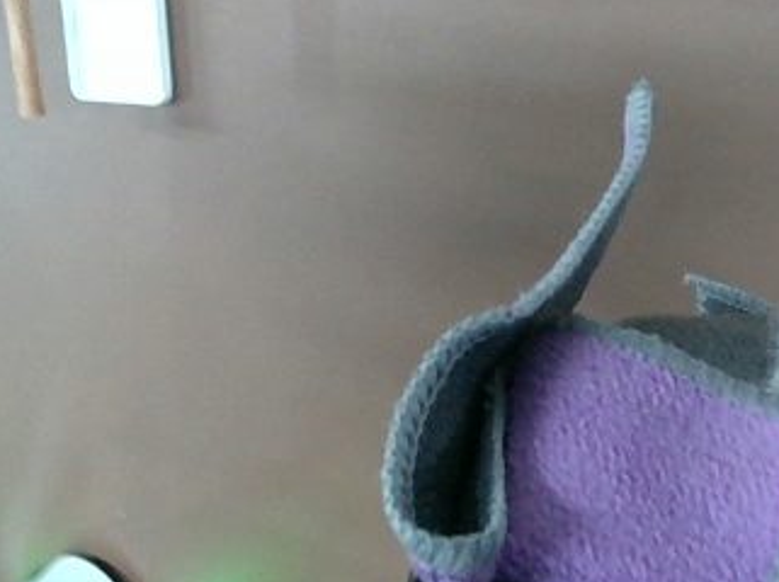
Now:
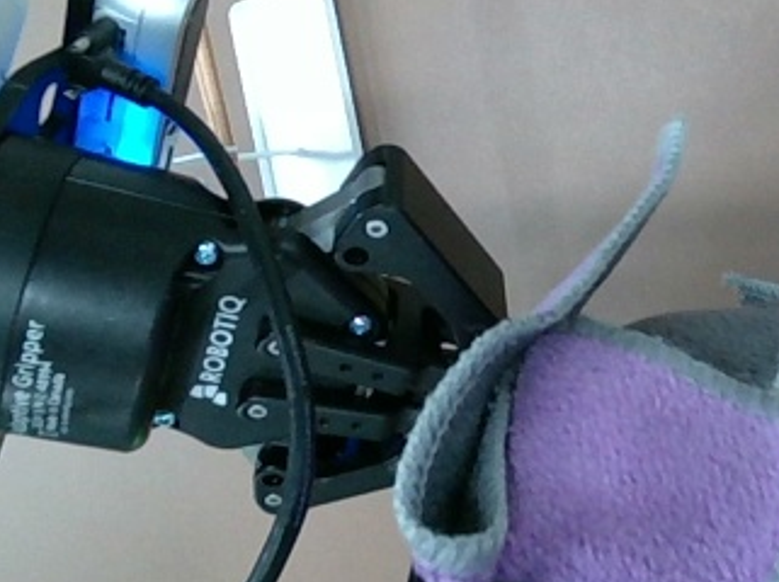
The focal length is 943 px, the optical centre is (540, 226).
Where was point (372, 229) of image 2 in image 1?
moved
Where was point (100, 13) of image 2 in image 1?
moved
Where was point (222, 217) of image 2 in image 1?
moved
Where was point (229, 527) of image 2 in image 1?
out of view
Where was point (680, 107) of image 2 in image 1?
out of view
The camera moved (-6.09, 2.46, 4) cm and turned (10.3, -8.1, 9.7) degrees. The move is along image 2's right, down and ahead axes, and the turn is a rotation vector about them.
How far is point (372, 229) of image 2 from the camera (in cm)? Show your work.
Same point in image 1: it moved, so can't triangulate
Estimated depth ≈ 24.5 cm
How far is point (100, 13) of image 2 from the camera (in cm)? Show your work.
Same point in image 1: it moved, so can't triangulate
Estimated depth ≈ 28.4 cm
